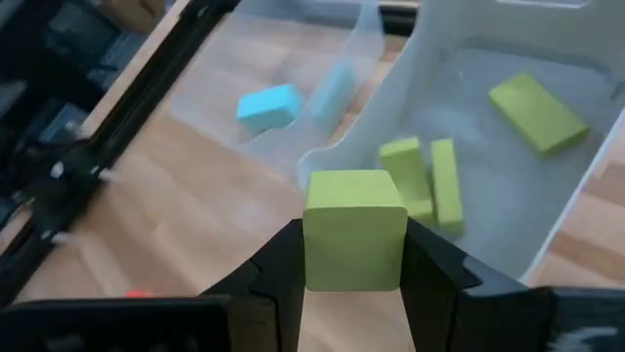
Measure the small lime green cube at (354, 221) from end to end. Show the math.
Actual size ≈ 4.3 cm
Edges: (354, 170), (354, 290)
Size in the image = 290 - 170 = 120 px
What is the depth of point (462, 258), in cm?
7.4
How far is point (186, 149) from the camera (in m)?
0.406
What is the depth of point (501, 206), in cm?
21.6
